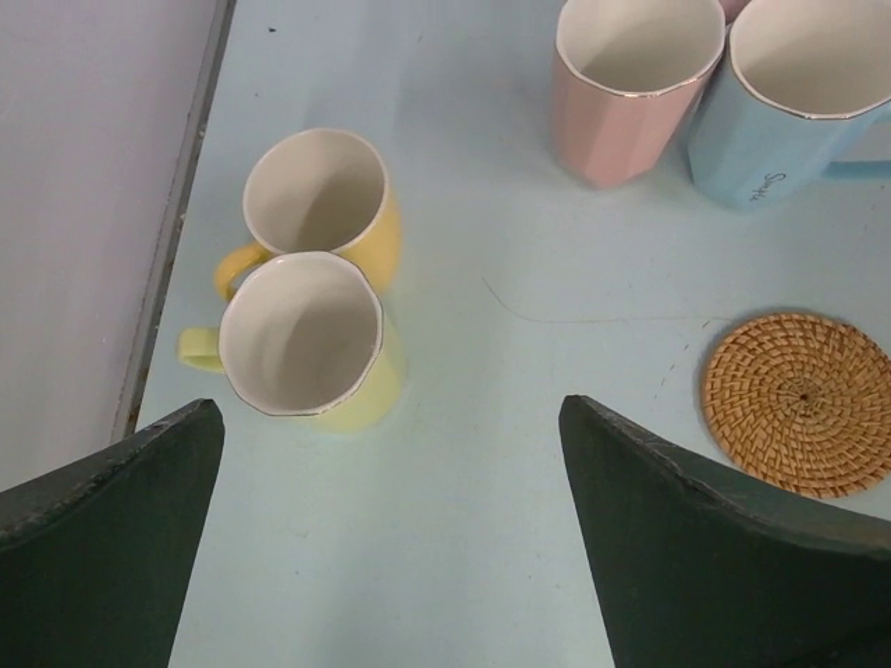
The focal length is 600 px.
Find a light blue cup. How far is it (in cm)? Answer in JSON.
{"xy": [817, 70], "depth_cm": 31.2}
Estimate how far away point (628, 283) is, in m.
0.381
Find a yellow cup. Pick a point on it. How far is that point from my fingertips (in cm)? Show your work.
Where the fingertips would meet: at (387, 412), depth ≈ 14.9 cm
Yellow cup: at (318, 194), depth ≈ 36.1 cm
Forward = object depth - fingertip depth = 36.1 - 14.9 = 21.2 cm
Right of the fingertips ≈ -4.4 cm
Down from the fingertips ≈ -10.4 cm
Straight-line distance = sqrt(forward^2 + right^2 + down^2) = sqrt(21.2^2 + (-4.4)^2 + (-10.4)^2) = 24.0 cm
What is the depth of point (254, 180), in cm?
32.9
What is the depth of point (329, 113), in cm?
45.9
